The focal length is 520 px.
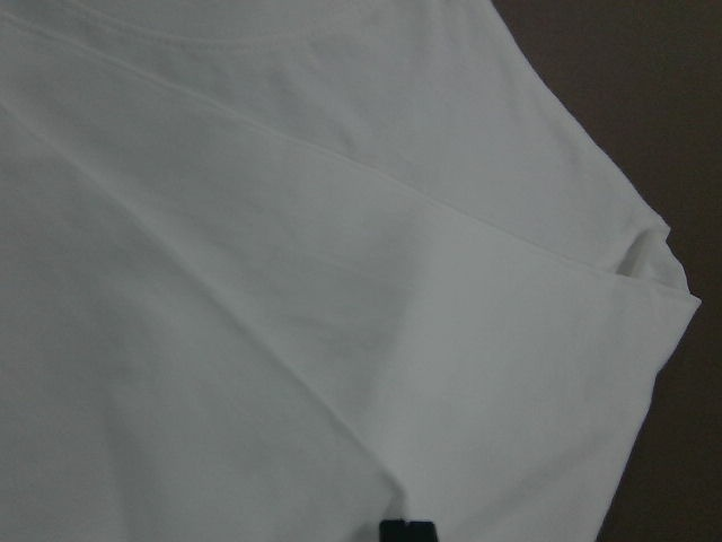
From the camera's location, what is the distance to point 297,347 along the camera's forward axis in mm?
194

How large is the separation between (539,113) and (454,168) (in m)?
0.058

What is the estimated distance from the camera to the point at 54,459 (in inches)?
6.34

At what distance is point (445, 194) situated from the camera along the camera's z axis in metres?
0.225

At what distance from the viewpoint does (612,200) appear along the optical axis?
259mm

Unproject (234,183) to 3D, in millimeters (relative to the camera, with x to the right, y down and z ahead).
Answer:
(-48, -32, 194)

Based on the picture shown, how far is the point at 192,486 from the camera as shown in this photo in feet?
0.573

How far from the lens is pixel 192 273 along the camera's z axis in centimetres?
18.4

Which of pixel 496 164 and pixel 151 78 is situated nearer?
pixel 151 78

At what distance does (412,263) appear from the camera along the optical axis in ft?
0.708

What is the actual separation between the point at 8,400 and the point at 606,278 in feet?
0.811

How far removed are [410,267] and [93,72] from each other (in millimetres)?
136

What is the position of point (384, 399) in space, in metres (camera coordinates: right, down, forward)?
(0.008, 0.051, 0.204)

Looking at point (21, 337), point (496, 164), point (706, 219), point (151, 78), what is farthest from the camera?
point (706, 219)

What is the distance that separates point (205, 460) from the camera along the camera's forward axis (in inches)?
7.00

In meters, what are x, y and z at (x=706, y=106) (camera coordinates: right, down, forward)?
(0.194, -0.092, 0.292)

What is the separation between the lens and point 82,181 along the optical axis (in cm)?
17.5

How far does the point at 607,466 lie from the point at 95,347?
22.1 cm

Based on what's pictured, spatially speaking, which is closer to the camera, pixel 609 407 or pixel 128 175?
pixel 128 175

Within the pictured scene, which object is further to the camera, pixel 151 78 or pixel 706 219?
pixel 706 219

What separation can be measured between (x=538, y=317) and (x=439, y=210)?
6.7 centimetres

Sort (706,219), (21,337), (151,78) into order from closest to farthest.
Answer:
1. (21,337)
2. (151,78)
3. (706,219)

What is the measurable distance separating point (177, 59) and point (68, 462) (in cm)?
14.3
